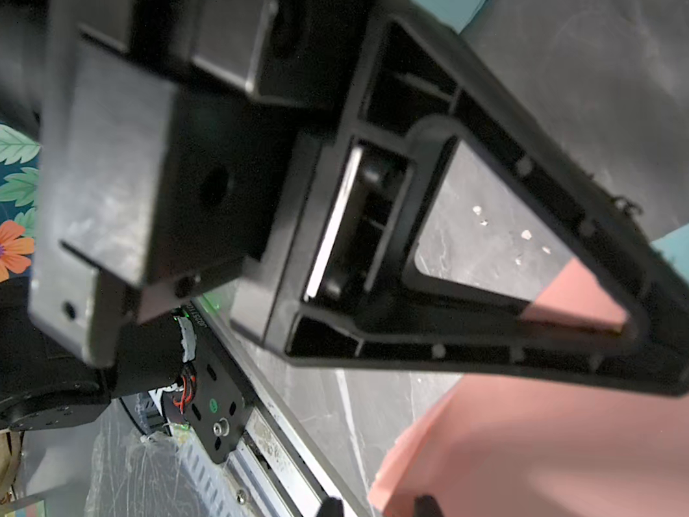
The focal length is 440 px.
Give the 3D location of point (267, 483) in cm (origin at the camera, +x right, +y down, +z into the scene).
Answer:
(-5.4, 15.2, 31.4)

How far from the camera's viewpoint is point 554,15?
0.623 feet

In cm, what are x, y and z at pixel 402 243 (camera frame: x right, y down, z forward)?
(1.3, -0.3, 9.3)

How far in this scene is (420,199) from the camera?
0.089 meters

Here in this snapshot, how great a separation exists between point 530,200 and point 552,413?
4.4 centimetres

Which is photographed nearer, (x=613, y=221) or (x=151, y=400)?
(x=613, y=221)

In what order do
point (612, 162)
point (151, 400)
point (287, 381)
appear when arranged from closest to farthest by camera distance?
point (612, 162)
point (287, 381)
point (151, 400)

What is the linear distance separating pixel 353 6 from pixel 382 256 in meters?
0.041

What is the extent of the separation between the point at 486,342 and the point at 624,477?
4.1 centimetres

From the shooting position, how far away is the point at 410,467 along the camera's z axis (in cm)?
10.1

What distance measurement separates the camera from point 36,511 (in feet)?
2.112

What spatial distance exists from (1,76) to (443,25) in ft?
0.298

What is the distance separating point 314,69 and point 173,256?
32 mm

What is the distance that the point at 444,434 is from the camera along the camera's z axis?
0.098 m

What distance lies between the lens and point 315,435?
0.935 feet

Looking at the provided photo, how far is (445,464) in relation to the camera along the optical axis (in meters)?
0.099

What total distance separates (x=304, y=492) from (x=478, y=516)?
0.218 meters

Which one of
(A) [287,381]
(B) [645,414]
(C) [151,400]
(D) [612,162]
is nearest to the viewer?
(B) [645,414]

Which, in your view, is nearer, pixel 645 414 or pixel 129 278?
pixel 129 278

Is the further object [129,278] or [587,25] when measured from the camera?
[587,25]

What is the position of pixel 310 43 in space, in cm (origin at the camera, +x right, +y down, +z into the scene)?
(-0.4, -2.7, 6.0)

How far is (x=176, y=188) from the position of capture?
59mm

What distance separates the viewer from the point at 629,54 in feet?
0.561
